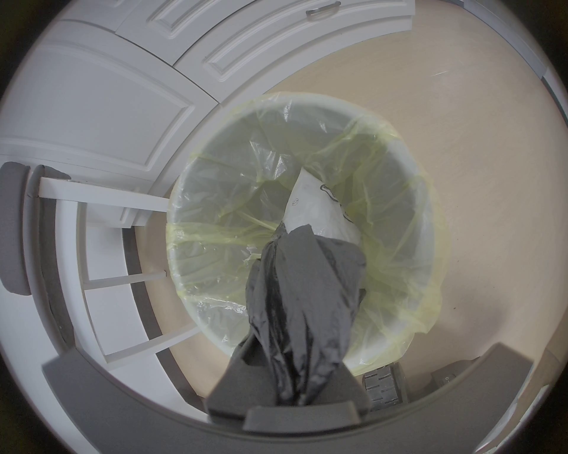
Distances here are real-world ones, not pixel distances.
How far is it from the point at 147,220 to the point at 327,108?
99.4cm

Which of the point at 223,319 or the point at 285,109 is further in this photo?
the point at 223,319

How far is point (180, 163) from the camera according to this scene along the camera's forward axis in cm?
50.4

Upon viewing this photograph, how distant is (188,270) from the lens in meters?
0.151

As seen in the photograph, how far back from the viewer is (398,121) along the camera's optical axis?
25.3 cm

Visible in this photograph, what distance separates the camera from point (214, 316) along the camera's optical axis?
0.137m

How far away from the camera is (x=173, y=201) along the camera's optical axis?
0.143 meters

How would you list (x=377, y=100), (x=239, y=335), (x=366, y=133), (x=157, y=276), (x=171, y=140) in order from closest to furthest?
1. (x=366, y=133)
2. (x=239, y=335)
3. (x=377, y=100)
4. (x=171, y=140)
5. (x=157, y=276)

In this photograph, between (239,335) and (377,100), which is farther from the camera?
(377,100)

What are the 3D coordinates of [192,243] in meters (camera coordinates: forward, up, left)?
(0.161, -0.018, 0.105)

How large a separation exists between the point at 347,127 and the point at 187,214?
17.4 centimetres

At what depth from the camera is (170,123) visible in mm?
339

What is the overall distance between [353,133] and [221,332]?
0.665 ft

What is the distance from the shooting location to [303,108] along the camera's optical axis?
3.87 inches

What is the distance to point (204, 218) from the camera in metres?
0.168

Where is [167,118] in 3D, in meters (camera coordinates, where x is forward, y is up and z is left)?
(0.318, 0.316, 0.337)

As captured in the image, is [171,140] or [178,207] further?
[171,140]

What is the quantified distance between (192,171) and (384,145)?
0.169 m

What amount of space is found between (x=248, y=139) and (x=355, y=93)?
0.369 metres

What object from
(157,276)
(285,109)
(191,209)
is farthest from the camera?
(157,276)

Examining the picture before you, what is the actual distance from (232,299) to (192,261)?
6.2cm

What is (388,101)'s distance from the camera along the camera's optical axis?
259 millimetres

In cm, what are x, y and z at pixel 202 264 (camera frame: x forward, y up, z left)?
(16.4, -4.3, 9.4)
